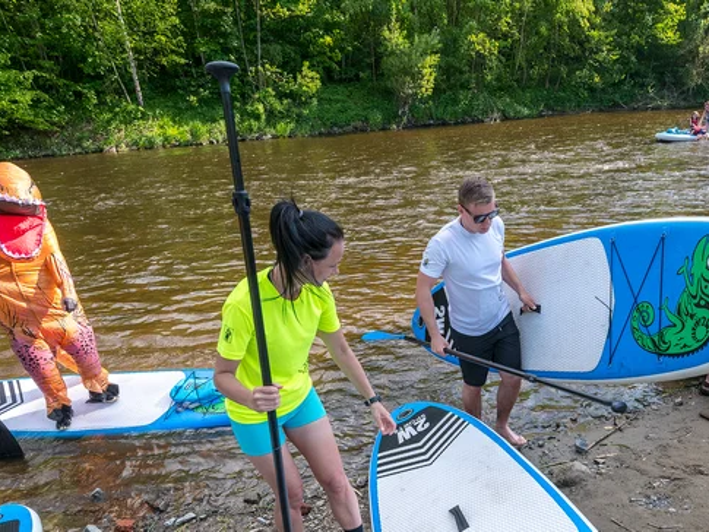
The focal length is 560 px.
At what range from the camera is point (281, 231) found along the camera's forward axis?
7.30 ft

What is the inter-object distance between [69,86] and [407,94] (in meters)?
17.1

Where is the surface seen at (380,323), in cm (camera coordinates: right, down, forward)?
(31, 65, 631)

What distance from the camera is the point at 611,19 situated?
35768 mm

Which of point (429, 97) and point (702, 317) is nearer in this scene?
point (702, 317)

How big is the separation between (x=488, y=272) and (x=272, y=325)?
1.68 metres

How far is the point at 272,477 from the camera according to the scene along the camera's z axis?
2637 mm

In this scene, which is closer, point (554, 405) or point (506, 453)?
point (506, 453)

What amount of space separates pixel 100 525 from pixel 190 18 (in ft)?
114

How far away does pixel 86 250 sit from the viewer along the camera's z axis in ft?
34.7

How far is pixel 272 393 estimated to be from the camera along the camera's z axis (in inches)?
88.8

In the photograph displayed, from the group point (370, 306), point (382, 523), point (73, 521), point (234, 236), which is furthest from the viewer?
point (234, 236)

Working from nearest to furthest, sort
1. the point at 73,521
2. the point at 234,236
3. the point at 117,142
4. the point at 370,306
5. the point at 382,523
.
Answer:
the point at 382,523, the point at 73,521, the point at 370,306, the point at 234,236, the point at 117,142

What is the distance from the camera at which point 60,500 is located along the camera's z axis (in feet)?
13.1

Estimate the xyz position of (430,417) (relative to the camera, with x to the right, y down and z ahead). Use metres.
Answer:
(0.53, 1.04, 3.81)

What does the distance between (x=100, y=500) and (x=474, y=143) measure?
19842mm

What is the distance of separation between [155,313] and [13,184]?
3.31 meters

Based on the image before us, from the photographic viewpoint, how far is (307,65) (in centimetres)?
3282

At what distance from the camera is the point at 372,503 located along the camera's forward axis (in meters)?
3.21

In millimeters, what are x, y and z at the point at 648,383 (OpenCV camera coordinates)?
(2423, 971, 4431)

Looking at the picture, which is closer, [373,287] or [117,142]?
[373,287]

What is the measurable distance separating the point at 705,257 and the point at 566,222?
5.66 metres

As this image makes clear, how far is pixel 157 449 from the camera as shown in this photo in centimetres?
449
